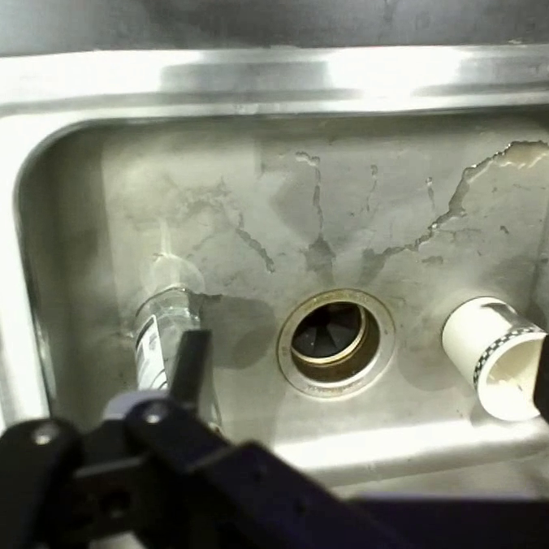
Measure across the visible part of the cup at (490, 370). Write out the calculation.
Physical size ≈ 10.6 cm
Edges: (487, 411), (497, 299)
Size in pixels = √((497 − 487)² + (411 − 299)²) = 112 px
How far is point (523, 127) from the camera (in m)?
0.502
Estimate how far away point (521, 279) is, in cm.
56.3
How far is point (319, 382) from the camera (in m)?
0.584
